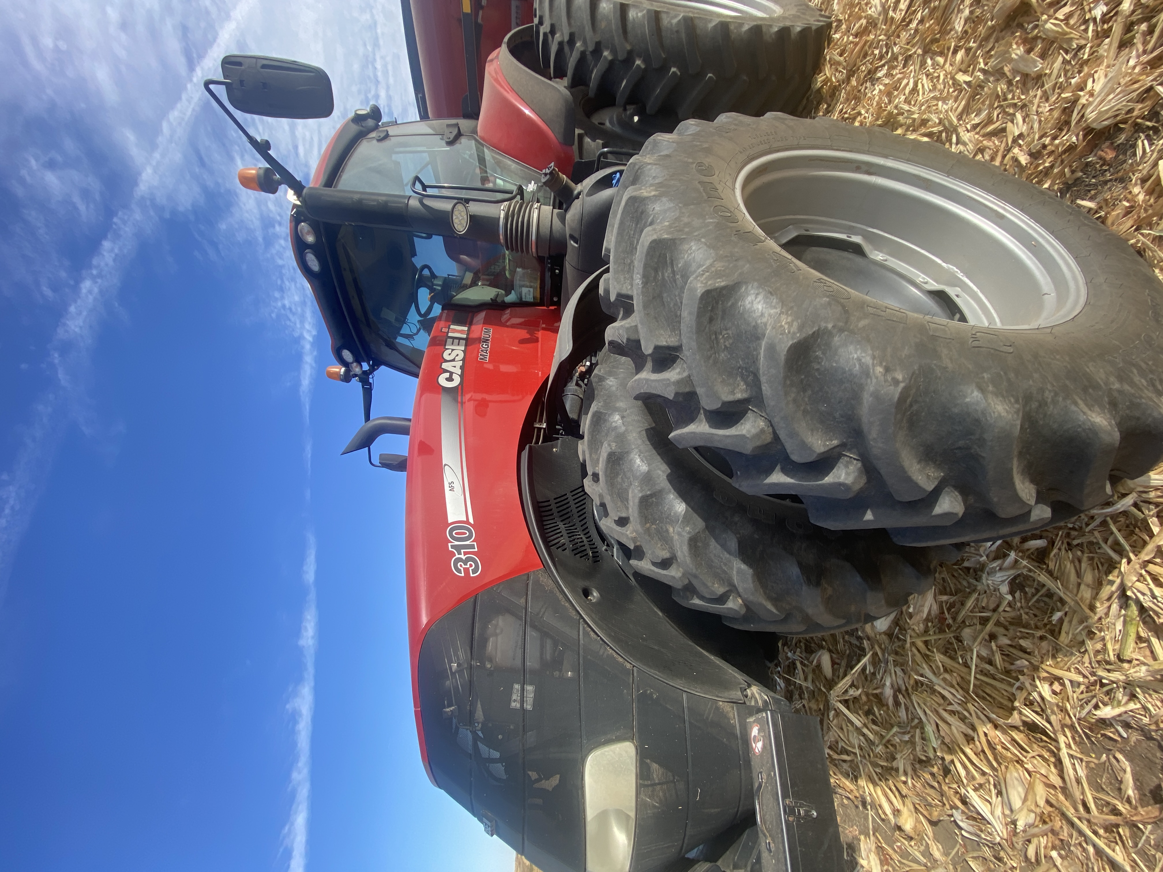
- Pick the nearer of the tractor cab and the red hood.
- The red hood
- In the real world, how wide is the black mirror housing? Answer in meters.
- 0.23 m
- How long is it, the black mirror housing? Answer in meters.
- 0.42 m
